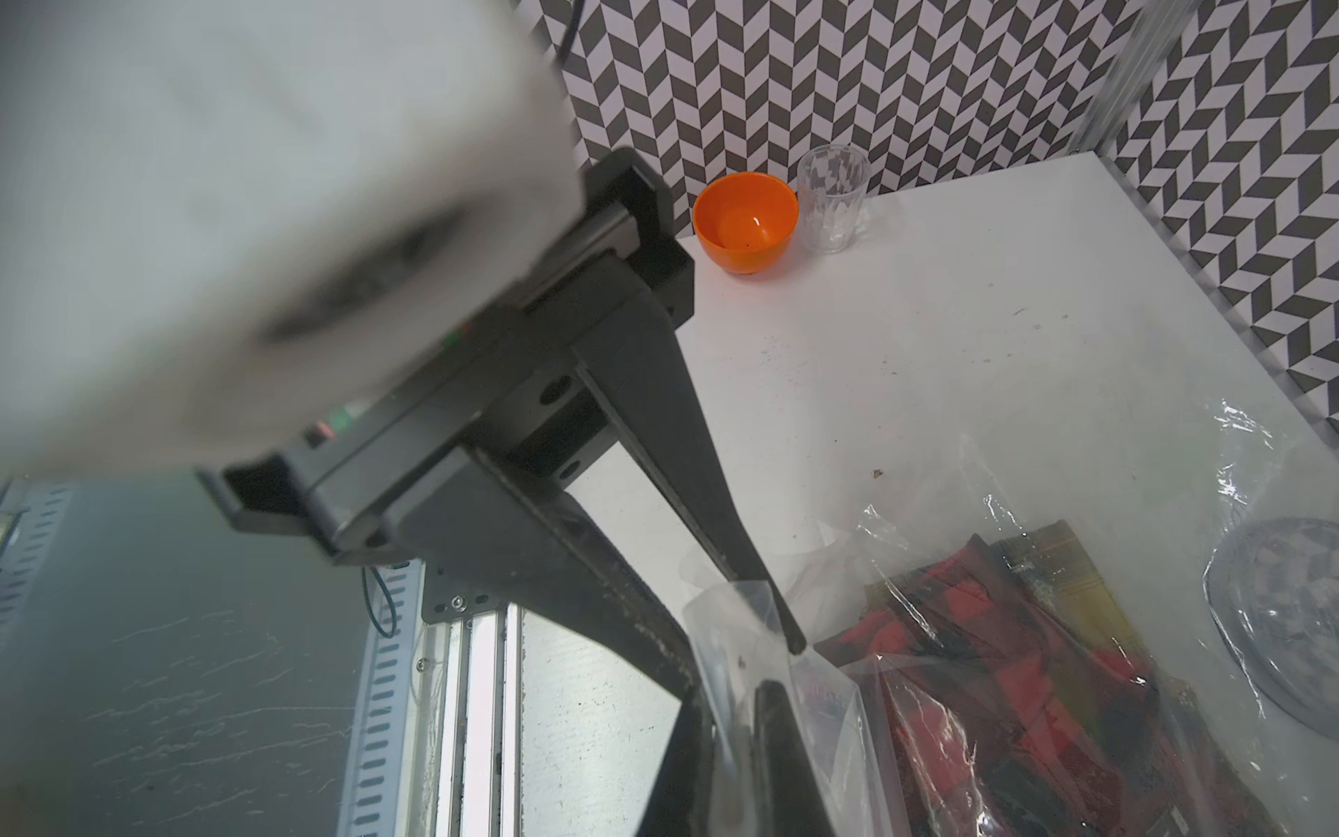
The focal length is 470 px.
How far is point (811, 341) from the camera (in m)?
0.497
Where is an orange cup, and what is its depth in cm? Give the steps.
Location: (746, 210)
Edge pixels: (693, 223), (796, 223)
Apparent size = 796 - 693 = 103 px
True size ~ 11.5 cm
Depth = focal length * true size / apparent size = 470 * 11.5 / 103 = 52.5 cm
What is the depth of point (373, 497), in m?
0.081
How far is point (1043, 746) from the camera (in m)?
0.321
